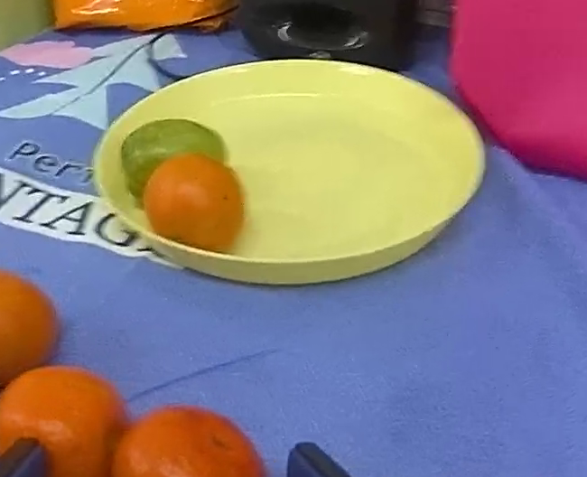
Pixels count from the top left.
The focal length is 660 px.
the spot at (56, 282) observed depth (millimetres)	264
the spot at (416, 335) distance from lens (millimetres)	242
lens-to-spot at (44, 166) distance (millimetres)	341
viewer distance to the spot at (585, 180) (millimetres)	332
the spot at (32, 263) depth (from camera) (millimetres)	275
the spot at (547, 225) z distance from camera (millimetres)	298
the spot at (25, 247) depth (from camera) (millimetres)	284
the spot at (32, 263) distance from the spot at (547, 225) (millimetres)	233
